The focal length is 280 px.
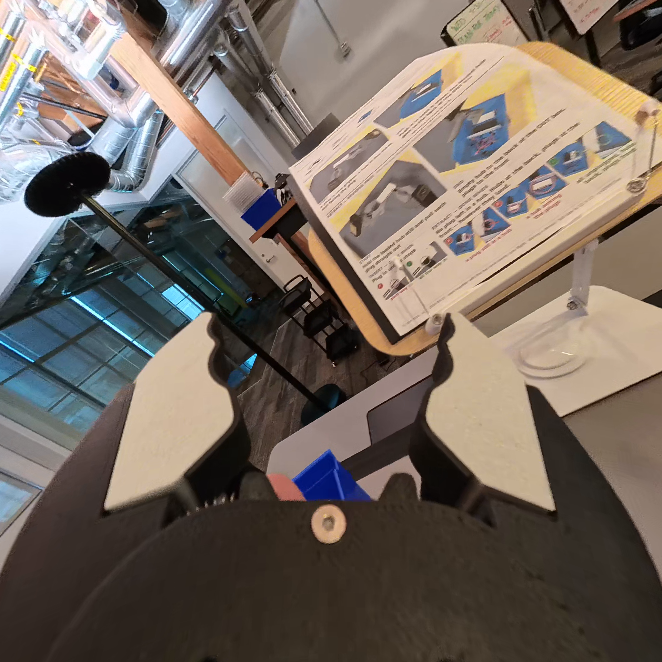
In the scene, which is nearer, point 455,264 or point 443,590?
point 443,590

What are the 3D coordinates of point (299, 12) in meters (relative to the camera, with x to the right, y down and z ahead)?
(-0.365, -3.679, 3.213)

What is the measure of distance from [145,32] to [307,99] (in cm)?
183.5

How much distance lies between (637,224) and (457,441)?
0.595 meters

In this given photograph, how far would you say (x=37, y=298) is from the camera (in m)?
4.131

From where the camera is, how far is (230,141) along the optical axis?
3311 mm

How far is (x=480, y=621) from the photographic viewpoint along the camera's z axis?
39 mm

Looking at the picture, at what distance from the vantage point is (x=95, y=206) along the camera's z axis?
1363 mm

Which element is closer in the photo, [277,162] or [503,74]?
[503,74]

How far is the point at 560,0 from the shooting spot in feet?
3.208

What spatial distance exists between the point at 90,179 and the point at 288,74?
3.302 meters

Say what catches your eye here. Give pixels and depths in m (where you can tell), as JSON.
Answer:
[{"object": "blue bin", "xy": [328, 480]}, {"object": "grey table", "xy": [609, 440], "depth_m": 0.269}, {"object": "person", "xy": [284, 485], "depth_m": 0.261}, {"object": "round disc", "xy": [66, 184], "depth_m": 1.274}, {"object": "wooden stand", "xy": [573, 57], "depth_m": 0.285}, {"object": "printed instruction sheet", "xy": [465, 186], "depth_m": 0.304}]

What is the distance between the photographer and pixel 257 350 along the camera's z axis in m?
1.765

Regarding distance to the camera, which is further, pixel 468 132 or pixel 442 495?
pixel 468 132

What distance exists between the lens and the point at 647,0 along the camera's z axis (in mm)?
1435

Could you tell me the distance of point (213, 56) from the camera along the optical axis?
292.8cm

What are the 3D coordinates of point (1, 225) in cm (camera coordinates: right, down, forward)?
(-287.9, -92.2, 242.4)

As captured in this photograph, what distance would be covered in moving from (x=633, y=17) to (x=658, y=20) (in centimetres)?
14.0
